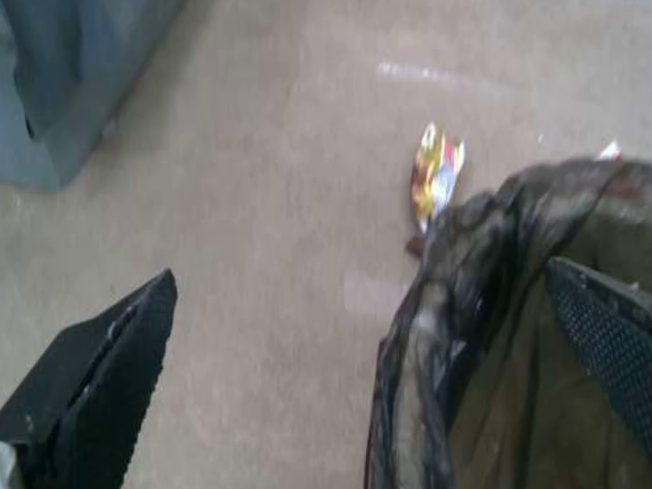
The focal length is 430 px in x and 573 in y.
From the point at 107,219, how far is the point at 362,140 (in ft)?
1.199

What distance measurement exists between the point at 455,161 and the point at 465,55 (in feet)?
0.969

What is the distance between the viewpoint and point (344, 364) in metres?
0.470

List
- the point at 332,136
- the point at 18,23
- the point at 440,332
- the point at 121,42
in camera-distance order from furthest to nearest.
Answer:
the point at 332,136
the point at 121,42
the point at 18,23
the point at 440,332

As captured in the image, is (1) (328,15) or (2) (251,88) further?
(1) (328,15)

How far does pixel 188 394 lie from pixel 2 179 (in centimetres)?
34.6

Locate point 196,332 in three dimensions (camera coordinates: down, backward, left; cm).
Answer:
(7.3, -47.8, 14.3)

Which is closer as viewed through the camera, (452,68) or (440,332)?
(440,332)

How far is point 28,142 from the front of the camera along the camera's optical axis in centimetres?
50.6

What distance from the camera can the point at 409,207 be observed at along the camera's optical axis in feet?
1.979

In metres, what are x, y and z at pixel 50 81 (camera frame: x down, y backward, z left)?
(-0.122, -0.433, 0.276)

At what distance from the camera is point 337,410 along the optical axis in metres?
0.436

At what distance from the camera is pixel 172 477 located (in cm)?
38.1

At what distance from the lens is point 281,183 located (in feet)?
2.015

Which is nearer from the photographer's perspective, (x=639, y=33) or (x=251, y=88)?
(x=251, y=88)

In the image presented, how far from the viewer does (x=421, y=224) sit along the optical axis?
591mm

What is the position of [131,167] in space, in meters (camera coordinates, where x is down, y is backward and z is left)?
(-0.078, -0.595, 0.265)

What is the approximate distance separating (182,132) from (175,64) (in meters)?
0.145

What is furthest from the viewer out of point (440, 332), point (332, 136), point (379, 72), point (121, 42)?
point (379, 72)

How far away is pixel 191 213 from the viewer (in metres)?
0.574

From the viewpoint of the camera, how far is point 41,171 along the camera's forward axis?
53.8 centimetres

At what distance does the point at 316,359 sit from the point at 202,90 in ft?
1.354

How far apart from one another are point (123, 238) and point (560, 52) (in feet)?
2.853
